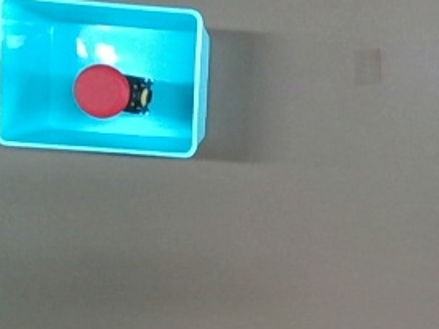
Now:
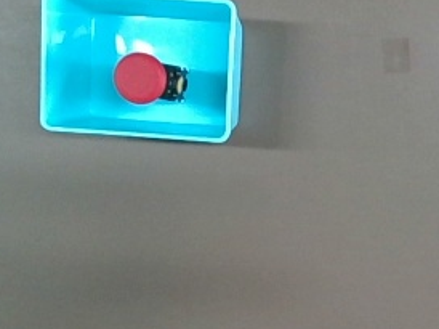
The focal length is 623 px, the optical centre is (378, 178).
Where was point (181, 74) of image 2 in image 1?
[146, 86]
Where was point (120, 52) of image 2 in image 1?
[81, 62]
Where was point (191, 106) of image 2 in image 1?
[156, 119]
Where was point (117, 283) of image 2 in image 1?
[79, 302]
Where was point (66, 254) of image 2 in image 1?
[24, 272]
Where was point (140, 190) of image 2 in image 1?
[102, 205]
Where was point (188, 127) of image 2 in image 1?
[152, 140]
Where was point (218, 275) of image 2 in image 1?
[185, 292]
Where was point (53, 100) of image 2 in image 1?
[9, 113]
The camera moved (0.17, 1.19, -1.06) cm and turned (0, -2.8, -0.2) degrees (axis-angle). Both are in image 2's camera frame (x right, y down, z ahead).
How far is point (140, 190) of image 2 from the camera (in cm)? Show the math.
Same point in image 1: (102, 205)
Lens distortion: small
With the camera's turn undone = (102, 205) rotated by (0, 2.8, 0.2) degrees = (138, 204)
Parallax in y = 204 - 190 = 14 px
Pixels from centre = 204 - 178 = 26 px
Depth = (focal length * move down - pixels from centre * move ahead) / parallax = (623 * 1.19 - 26 * (-1.06)) / 14 = (741.37 - (-27.56)) / 14 = 768.93 / 14 = 54.9 cm
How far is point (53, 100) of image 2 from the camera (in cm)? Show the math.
Same point in image 1: (9, 113)
Lens distortion: small
With the camera's turn undone = (9, 113) rotated by (0, 2.8, 0.2) degrees = (49, 114)
Parallax in y = 114 - 100 = 14 px
Pixels from centre = 114 - 178 = -64 px
Depth = (focal length * move down - pixels from centre * move ahead) / parallax = (623 * 1.19 - (-64) * (-1.06)) / 14 = (741.37 - 67.84) / 14 = 673.53 / 14 = 48.1 cm
